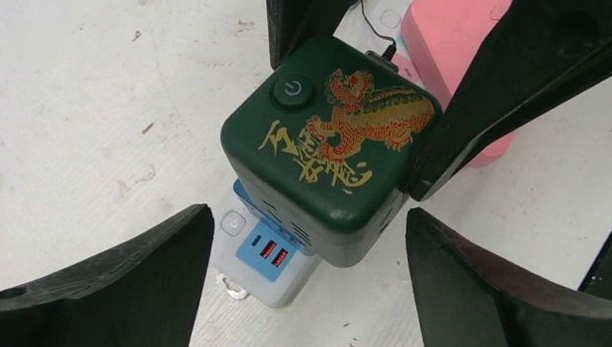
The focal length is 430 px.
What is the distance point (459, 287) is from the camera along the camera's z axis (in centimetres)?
9.1

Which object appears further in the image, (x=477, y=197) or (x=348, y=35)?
(x=348, y=35)

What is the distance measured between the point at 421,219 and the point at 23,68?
1.298 ft

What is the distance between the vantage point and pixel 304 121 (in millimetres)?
135

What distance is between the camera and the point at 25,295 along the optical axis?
0.245 feet

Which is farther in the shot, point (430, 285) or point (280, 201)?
point (280, 201)

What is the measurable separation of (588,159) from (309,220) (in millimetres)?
318

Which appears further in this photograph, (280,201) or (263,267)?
(263,267)

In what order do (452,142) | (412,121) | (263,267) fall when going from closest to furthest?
(452,142), (412,121), (263,267)

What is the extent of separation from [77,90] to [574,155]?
1.393ft

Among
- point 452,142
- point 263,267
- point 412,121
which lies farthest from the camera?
point 263,267

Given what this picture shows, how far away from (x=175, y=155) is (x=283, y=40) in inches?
9.21

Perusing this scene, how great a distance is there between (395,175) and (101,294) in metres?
0.082

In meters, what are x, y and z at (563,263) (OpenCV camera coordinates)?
(0.198, 0.069, 0.322)

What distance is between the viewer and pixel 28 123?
0.368m

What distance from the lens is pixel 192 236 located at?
5.14 inches

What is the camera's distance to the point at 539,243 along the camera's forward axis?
327 millimetres

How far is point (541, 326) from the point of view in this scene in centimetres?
5.7

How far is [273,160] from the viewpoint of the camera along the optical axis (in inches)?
5.18

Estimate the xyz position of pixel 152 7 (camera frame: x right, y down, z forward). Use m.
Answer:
(-0.142, -0.153, 0.399)

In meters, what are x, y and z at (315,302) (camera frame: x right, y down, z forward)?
(0.007, 0.095, 0.320)

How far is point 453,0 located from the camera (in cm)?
31.9

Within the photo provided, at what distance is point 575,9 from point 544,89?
19 millimetres
